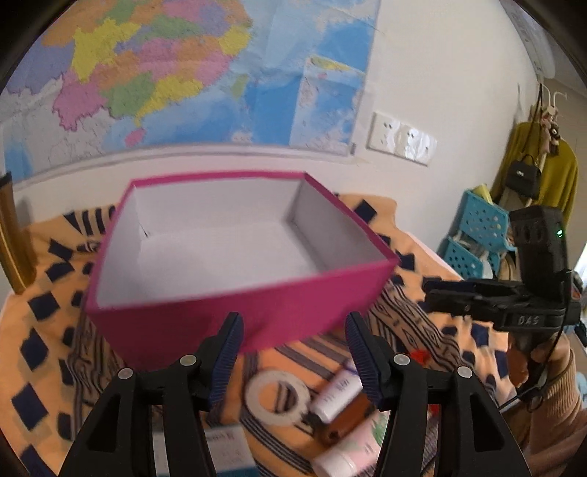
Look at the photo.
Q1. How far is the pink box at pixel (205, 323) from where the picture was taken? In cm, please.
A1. About 15.7cm from the camera.

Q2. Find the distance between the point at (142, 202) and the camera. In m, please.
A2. Roughly 0.282m.

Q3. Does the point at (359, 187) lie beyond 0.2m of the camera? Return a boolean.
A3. True

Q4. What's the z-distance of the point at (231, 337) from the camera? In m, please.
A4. That's 0.094m.

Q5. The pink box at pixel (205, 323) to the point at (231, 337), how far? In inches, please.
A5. 3.0in

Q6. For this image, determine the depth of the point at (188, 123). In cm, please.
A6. That's 28.3cm.

